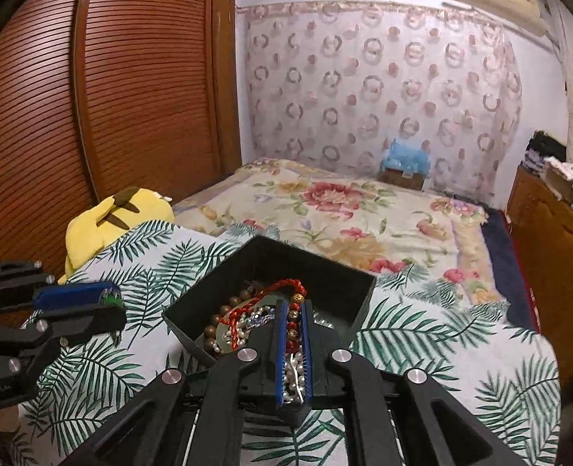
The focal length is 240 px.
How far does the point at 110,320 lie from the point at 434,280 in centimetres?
65.1

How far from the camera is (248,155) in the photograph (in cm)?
227.6

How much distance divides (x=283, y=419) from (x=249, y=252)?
0.158 meters

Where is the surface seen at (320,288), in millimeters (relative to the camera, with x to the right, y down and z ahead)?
(32, 51, 221)

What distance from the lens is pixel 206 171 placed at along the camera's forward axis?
4.027ft

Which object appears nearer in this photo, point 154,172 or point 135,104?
point 135,104

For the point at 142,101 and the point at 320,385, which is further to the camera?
the point at 142,101

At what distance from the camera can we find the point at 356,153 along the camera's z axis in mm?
1862

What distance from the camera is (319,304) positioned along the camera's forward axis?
22.6 centimetres

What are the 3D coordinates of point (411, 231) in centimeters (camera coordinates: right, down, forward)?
(47.8, -1.1, 84.9)

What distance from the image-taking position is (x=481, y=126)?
48.71 inches

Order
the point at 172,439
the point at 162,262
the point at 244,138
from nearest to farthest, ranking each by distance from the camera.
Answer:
the point at 172,439, the point at 162,262, the point at 244,138

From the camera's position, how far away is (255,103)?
6.504 ft

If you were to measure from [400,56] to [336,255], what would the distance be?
1.653 meters

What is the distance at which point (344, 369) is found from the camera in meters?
0.069

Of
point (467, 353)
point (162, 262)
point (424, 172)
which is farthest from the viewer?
point (424, 172)

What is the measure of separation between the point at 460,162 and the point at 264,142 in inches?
67.38

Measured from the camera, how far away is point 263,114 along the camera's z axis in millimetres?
2012

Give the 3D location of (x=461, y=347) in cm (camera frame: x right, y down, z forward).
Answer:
(17.1, 10.9, 17.1)

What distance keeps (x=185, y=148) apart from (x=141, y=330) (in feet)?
3.395

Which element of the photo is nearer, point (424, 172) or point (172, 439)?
point (172, 439)

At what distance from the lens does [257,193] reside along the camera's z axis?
42.84 inches

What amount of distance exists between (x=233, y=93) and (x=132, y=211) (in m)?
1.747
